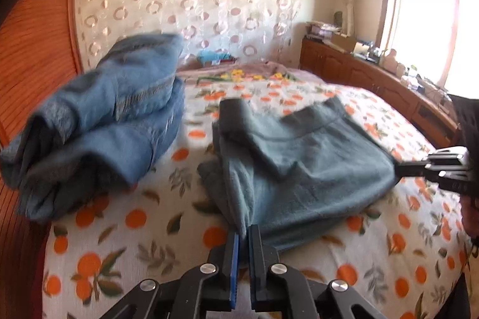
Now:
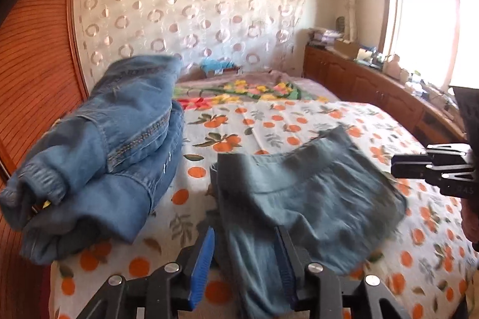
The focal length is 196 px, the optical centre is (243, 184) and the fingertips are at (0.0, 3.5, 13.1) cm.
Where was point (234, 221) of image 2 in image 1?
[234, 156]
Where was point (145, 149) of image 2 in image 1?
[150, 105]
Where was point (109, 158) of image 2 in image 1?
[117, 105]
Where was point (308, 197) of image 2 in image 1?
[304, 150]
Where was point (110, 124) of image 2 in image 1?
[121, 76]
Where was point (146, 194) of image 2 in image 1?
[149, 144]
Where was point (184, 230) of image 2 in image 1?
[183, 182]
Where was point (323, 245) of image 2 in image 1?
[320, 187]
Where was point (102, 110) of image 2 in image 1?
[113, 68]
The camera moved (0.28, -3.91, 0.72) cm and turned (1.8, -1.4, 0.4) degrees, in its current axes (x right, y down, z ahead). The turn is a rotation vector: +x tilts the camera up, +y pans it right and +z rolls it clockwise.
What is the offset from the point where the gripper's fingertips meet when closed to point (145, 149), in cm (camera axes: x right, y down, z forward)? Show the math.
In image 1: (150, 105)
Lens distortion: too large to triangulate
Depth by eye ≈ 16.0 cm
Right of the camera ≈ -8.9 cm
Down from the camera ≈ -3.2 cm
From the fingertips = (right, down, depth) - fingertips = (-8.9, -3.2, 16.0) - (0.0, 3.5, 13.1) = (-8.9, -6.7, 2.9) cm
Between the fingers? no
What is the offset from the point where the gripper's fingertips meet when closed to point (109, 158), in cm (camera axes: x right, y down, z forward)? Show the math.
In image 1: (117, 105)
Lens distortion: too large to triangulate
Depth by eye ≈ 12.0 cm
Right of the camera ≈ -10.1 cm
Down from the camera ≈ -2.0 cm
From the fingertips = (right, down, depth) - fingertips = (-10.1, -2.0, 12.0) - (0.0, 3.5, 13.1) = (-10.1, -5.5, -1.1) cm
Between the fingers? no
